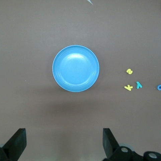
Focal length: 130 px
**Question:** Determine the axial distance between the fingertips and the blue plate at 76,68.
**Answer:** 40.7 cm

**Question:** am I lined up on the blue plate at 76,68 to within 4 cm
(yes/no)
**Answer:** no

